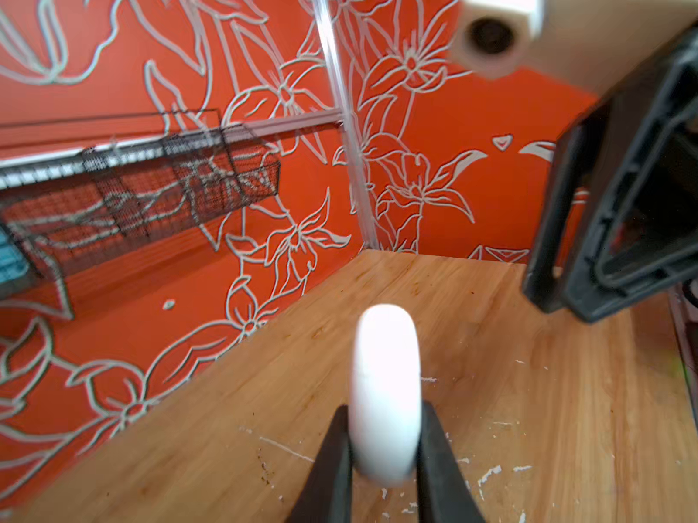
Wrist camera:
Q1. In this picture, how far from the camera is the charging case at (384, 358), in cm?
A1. 8.0 cm

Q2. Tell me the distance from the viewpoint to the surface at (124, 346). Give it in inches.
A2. 22.2 in

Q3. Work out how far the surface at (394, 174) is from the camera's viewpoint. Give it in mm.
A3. 855 mm

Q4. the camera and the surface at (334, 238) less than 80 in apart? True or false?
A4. True

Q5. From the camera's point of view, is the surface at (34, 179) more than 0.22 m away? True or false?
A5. True

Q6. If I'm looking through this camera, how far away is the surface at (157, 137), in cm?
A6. 55.3 cm

